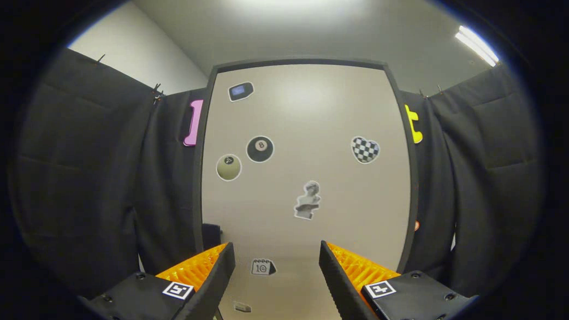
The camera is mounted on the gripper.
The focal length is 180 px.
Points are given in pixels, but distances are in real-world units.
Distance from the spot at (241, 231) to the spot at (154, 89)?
146.5 centimetres
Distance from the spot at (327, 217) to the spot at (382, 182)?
10.9 centimetres
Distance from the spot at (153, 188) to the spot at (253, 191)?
101.2 centimetres
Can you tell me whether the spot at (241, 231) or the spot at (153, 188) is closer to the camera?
the spot at (241, 231)
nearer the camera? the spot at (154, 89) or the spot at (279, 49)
the spot at (154, 89)
